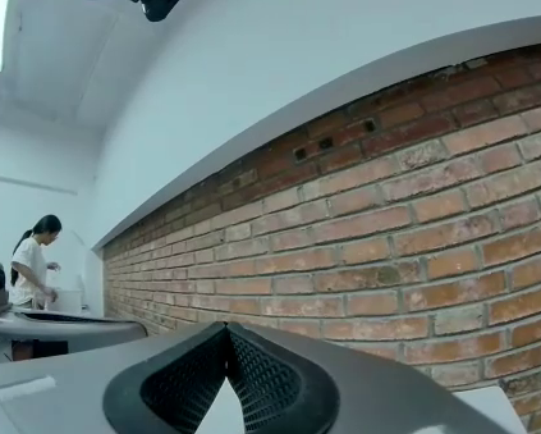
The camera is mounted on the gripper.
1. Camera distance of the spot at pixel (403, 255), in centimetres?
37
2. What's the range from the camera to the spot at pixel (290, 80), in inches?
16
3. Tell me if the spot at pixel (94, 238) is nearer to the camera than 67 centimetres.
no
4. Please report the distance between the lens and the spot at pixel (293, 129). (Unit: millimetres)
560
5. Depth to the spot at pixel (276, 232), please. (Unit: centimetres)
54
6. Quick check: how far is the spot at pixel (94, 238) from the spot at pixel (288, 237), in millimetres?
1971
